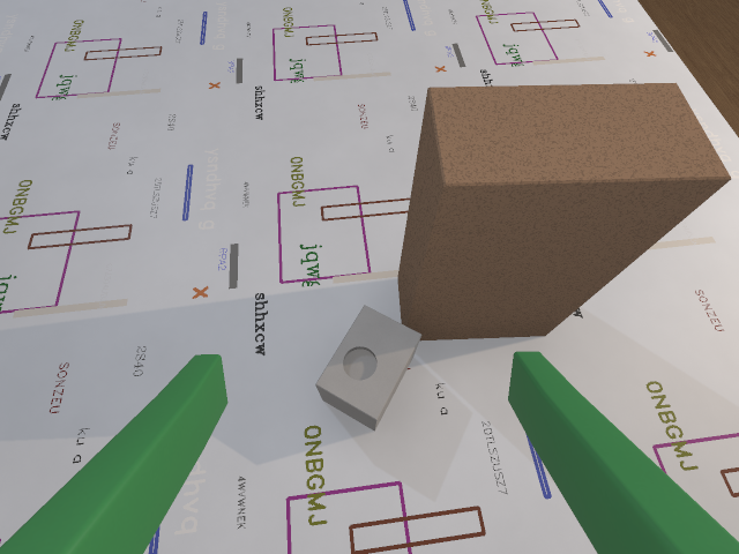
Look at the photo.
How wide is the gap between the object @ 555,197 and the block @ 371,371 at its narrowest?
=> about 0.7cm
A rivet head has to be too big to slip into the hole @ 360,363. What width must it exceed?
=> about 2.2cm
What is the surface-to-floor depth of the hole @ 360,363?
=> about 0.5cm
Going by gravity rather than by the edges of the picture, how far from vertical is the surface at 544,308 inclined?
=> about 0 deg
